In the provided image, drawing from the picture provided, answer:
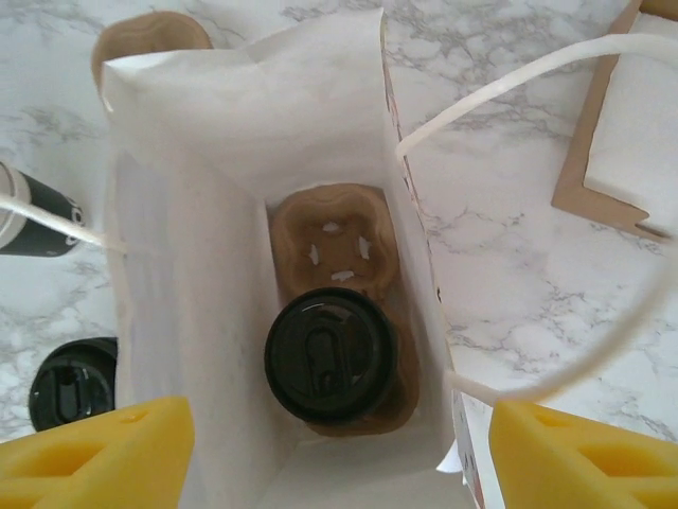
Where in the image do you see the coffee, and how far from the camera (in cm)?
[331,355], 25.8 cm

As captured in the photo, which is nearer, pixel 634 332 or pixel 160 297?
pixel 160 297

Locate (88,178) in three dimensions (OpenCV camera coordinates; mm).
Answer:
(-271, -86, 448)

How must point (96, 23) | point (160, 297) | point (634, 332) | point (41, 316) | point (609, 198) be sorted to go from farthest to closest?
point (96, 23), point (41, 316), point (634, 332), point (609, 198), point (160, 297)

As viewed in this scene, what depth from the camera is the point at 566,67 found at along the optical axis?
0.421 metres

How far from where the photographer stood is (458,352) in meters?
0.391

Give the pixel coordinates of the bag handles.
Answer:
[495,90]

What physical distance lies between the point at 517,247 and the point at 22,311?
509 mm

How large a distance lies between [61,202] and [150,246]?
0.293 meters

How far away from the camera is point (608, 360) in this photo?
38.0 centimetres

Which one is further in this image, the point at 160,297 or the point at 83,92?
the point at 83,92

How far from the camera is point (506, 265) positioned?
399 mm

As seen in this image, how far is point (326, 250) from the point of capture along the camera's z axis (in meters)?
0.411

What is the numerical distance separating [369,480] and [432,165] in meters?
0.295

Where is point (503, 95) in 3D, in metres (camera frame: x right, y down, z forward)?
(0.168, -0.165, 0.423)

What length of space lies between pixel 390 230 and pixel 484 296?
0.115m

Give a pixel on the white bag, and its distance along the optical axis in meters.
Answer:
(212,138), 0.229 meters

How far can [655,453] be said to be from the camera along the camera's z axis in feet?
0.217

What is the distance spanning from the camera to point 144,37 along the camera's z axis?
0.385 meters

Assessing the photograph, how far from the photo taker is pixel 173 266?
196mm
